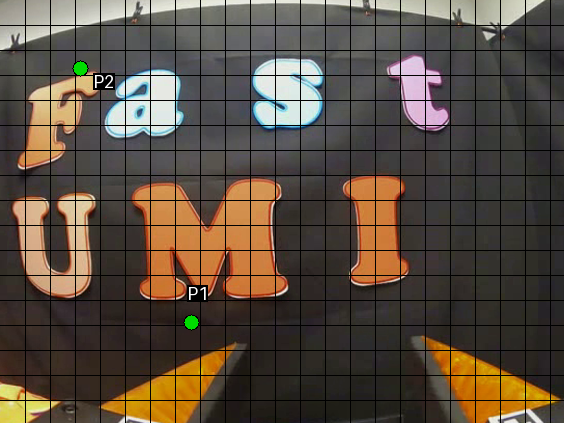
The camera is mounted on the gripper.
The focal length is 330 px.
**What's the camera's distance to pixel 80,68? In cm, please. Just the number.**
85.9

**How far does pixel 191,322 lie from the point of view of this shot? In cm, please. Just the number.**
78.1

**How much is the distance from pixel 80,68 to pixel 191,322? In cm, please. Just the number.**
96.6

